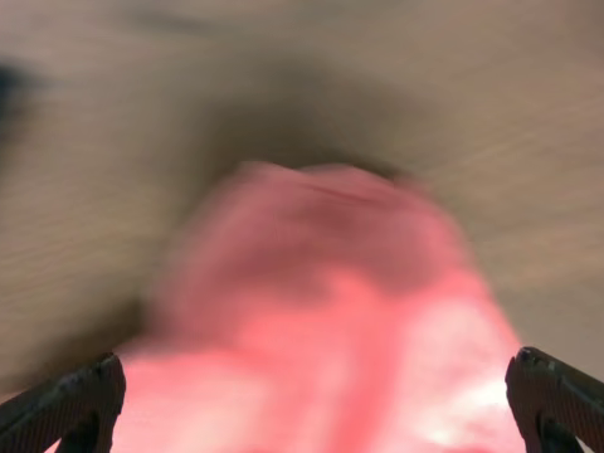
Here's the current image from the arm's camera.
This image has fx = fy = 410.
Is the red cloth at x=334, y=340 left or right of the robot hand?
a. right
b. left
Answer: a
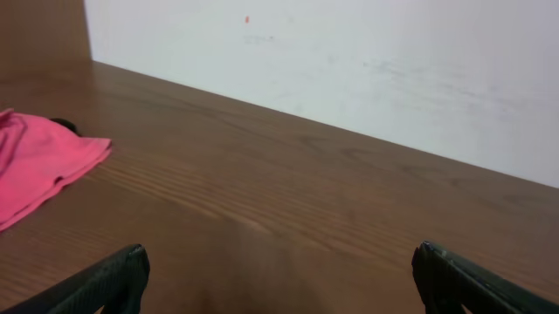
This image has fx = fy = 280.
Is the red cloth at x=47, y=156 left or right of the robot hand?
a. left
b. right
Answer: a
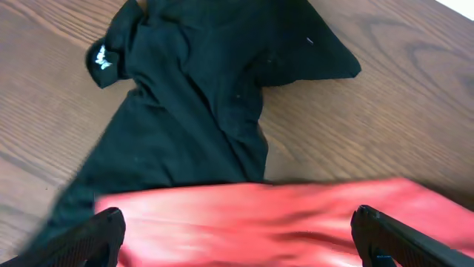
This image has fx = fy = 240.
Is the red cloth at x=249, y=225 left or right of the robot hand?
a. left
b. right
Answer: b
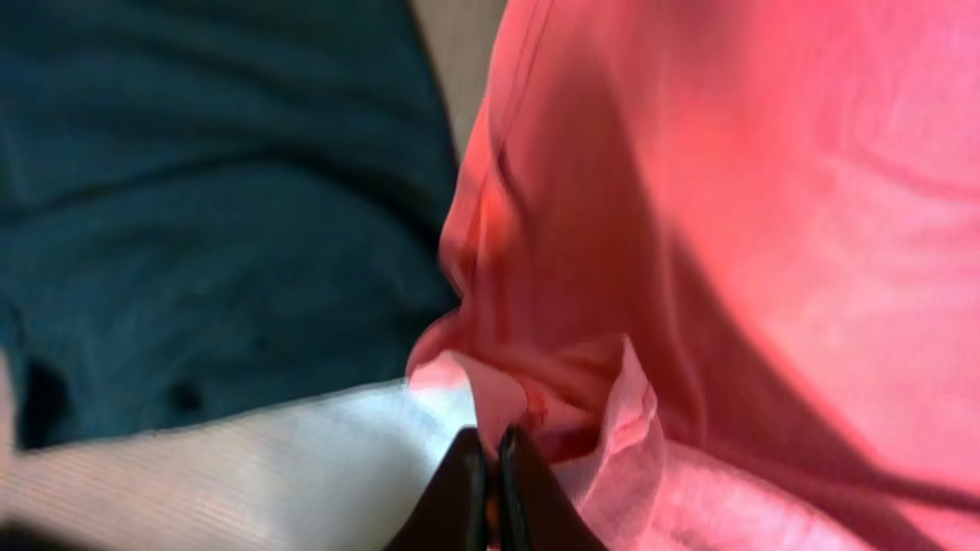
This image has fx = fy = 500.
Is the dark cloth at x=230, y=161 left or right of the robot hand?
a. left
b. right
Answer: a
